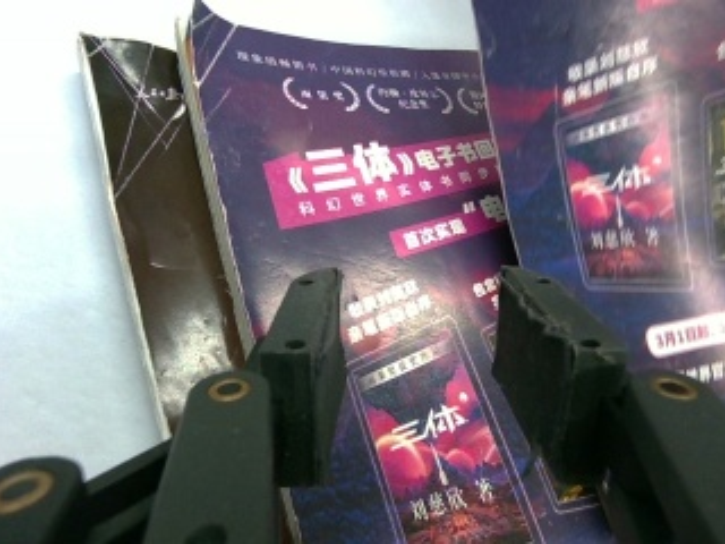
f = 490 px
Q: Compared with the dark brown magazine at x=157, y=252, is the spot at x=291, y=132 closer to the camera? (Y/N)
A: N
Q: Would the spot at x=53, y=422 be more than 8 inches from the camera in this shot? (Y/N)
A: N
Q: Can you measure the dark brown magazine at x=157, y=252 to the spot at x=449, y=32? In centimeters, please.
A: 19.0
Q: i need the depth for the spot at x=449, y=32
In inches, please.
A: 9.8
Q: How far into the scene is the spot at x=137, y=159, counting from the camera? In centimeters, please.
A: 14.9
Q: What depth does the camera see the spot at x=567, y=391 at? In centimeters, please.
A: 7.2
